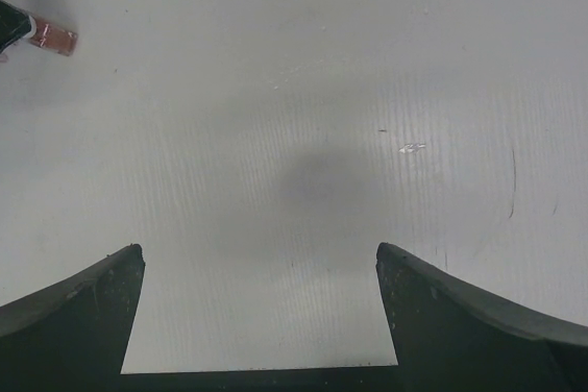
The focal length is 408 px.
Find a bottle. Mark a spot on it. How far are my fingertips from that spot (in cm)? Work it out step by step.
Where the fingertips would meet: pixel (259, 252), depth ≈ 14.9 cm
Bottle: pixel (54, 40), depth ≈ 30.4 cm
Ahead = object depth - fingertip depth = 30.4 - 14.9 = 15.5 cm
Right of the fingertips ≈ -15.6 cm
Down from the fingertips ≈ -14.1 cm
Straight-line distance = √(ahead² + right² + down²) = √(15.5² + (-15.6)² + (-14.1)²) = 26.1 cm
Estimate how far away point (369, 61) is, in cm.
28.5
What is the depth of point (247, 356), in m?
0.337
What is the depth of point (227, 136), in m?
0.313
